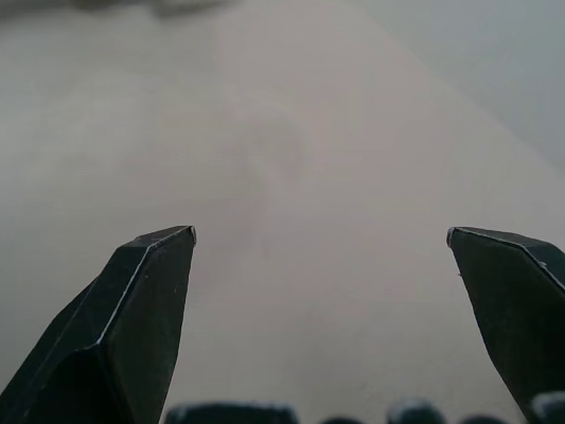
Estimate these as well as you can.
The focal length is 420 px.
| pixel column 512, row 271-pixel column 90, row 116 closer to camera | pixel column 512, row 271 |
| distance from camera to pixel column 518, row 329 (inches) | 3.0 |
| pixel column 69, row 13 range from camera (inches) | 12.7 |
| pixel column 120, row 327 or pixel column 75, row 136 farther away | pixel column 75, row 136 |
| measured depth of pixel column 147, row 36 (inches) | 12.7 |
